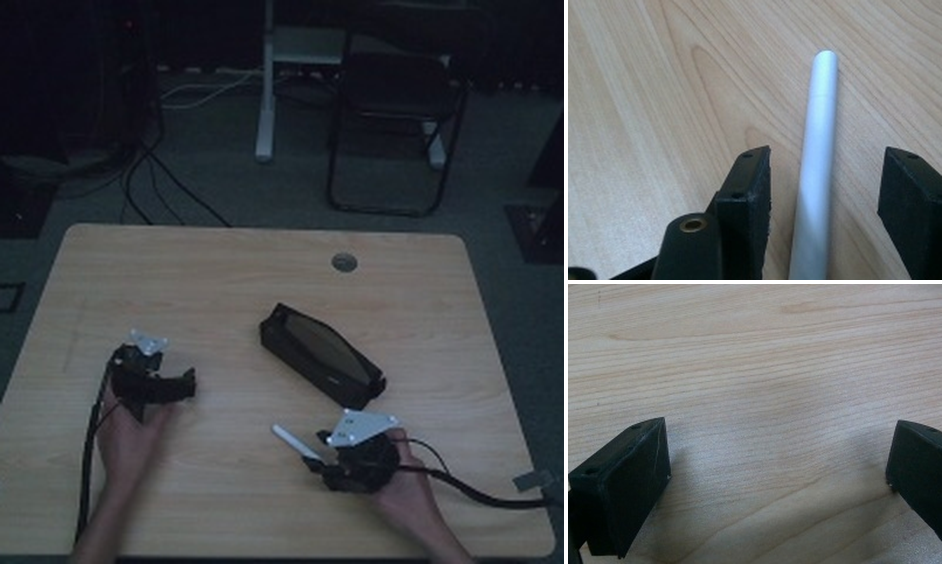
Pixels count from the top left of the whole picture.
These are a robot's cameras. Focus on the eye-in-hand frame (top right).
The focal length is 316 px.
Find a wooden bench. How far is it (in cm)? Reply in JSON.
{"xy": [597, 94], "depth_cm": 14.7}
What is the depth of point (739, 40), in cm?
16.6
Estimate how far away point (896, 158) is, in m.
0.088
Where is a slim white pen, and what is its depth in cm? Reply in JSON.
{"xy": [815, 181], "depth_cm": 11.9}
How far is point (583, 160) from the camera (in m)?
0.131
